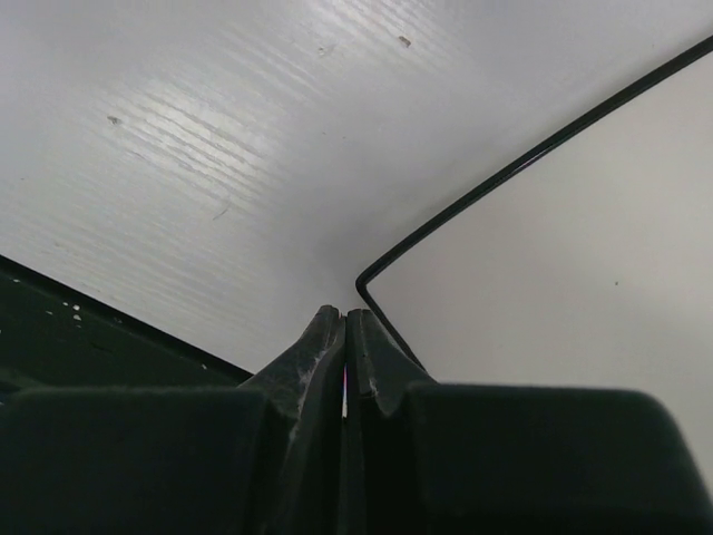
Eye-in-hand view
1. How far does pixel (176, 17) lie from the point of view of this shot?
It's about 14.0 centimeters away.
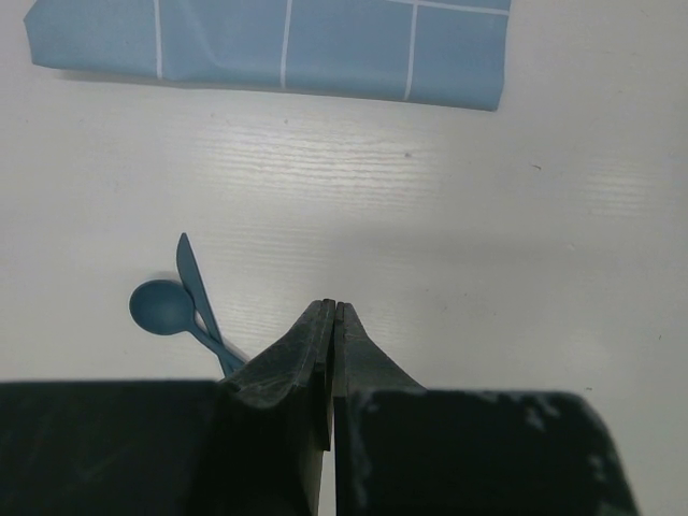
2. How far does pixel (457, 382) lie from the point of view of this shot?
It's about 31.3 centimeters away.
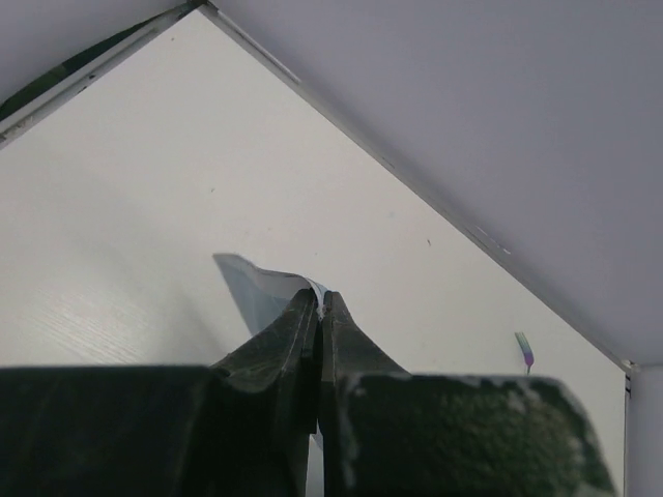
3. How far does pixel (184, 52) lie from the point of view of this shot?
It's about 58.4 centimeters away.
